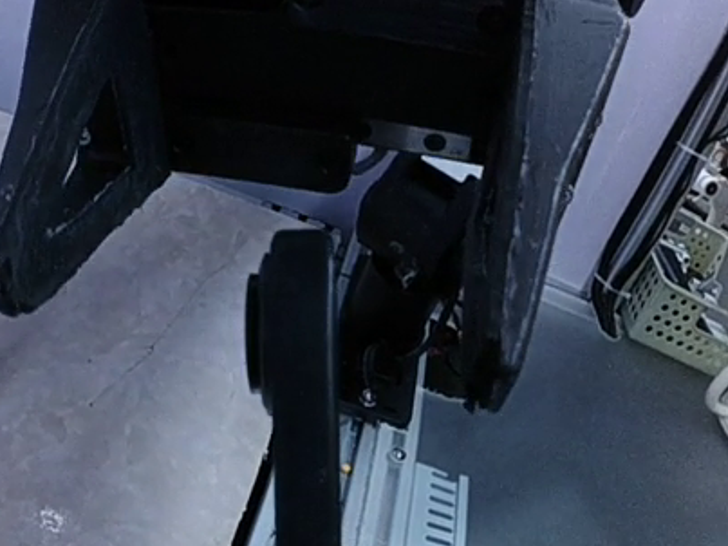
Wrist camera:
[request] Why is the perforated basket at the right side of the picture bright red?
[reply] The basket is not bright red; it is a pale, cream or light greenish colour.
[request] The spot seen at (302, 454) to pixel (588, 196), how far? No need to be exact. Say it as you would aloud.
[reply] Sixty-five centimetres.
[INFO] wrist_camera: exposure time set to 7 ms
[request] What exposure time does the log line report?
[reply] 7 ms
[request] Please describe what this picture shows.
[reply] The picture shows dark mechanical parts in the foreground above a pale, mottled surface and a grey floor, with a metal rail below and a perforated light-coloured basket of items at the right.
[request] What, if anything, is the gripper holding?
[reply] The gripper does not appear to be holding anything.
